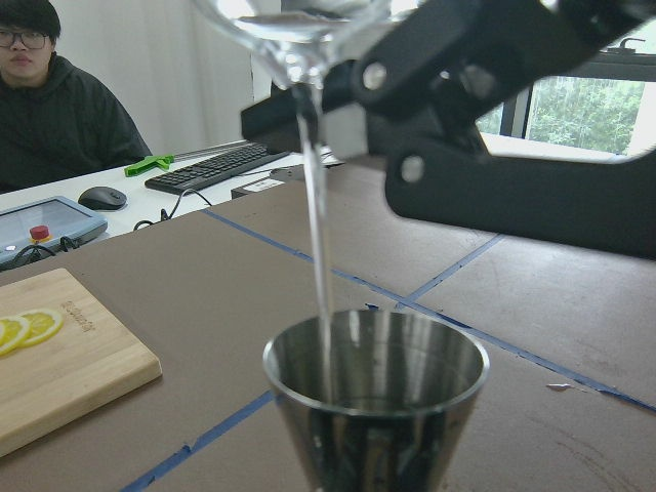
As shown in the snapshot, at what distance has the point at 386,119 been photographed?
14.7 cm

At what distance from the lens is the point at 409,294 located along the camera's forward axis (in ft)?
1.723

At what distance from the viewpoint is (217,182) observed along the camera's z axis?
120.6 centimetres

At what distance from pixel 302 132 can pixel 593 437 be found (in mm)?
320

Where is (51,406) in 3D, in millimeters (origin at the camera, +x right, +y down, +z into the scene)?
(-207, 118, 356)

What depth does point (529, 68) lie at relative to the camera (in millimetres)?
125

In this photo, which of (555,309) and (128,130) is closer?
(555,309)

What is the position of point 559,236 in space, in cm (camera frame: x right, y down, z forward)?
(4.9, -0.3, 10.2)

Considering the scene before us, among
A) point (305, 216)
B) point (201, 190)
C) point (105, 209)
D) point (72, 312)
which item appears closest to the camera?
point (72, 312)

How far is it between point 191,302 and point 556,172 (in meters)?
0.464

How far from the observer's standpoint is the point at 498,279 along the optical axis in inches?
21.78

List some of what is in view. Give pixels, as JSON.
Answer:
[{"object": "steel jigger", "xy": [376, 396]}]

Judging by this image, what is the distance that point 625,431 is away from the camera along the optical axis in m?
0.349

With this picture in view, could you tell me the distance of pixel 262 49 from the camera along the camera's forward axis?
16.4 centimetres

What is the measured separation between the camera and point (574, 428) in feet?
1.156

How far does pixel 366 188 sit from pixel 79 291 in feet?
1.649

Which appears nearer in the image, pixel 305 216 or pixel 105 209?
pixel 305 216

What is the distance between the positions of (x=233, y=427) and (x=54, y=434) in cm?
13.2
